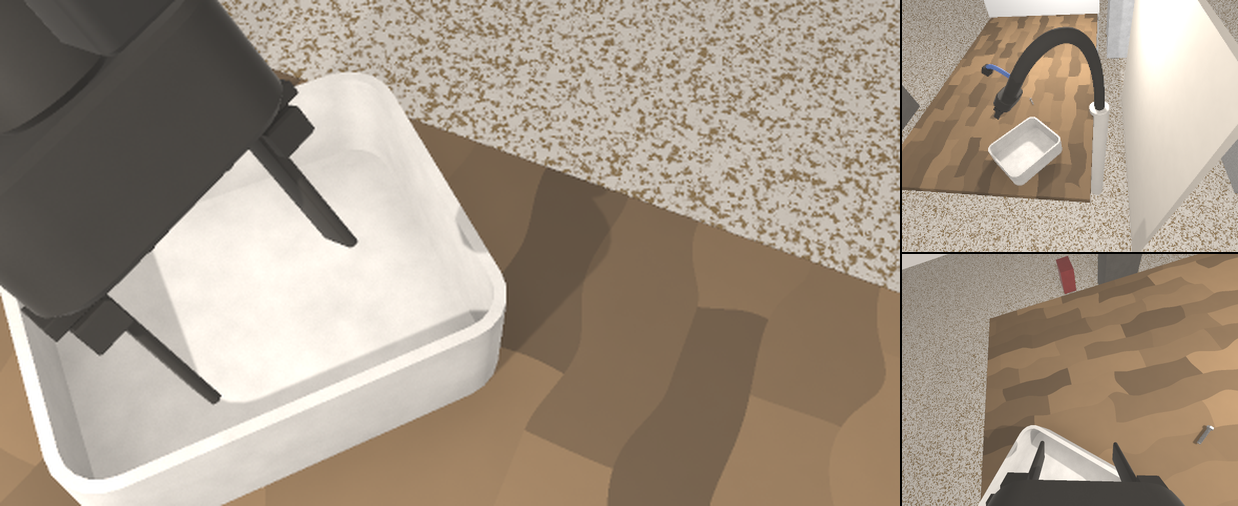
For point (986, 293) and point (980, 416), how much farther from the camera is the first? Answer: 865 millimetres.
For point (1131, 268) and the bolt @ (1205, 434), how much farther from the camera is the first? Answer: 1264 millimetres.
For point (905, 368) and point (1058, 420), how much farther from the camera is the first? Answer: 1444 millimetres.
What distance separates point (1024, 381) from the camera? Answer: 381 millimetres.
